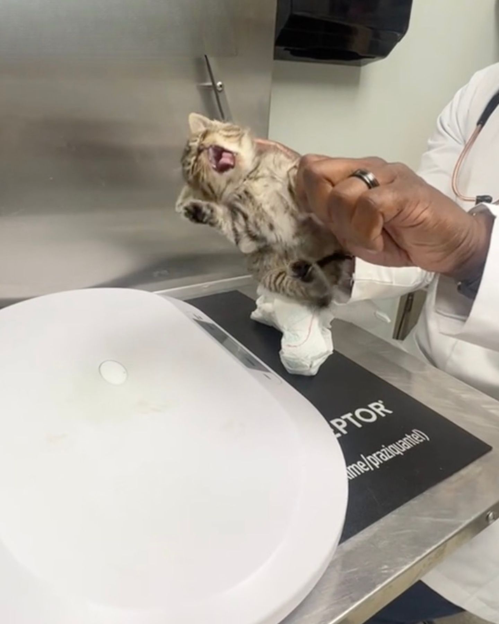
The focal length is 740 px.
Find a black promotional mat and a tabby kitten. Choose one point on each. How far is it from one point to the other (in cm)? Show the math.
Black promotional mat: at (361, 421), depth ≈ 68.0 cm
Tabby kitten: at (259, 211), depth ≈ 57.2 cm
Offset across the image ≈ 20.1 cm
Depth offset = 68.0 - 57.2 = 10.8 cm
Total distance = √(offset across the image² + depth offset²) = √(20.1² + 10.8²) = 22.8 cm
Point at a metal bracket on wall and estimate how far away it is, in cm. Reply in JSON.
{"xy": [217, 89], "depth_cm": 83.8}
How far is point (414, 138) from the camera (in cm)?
118.1
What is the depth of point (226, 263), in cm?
94.6
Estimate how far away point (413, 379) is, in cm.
76.6
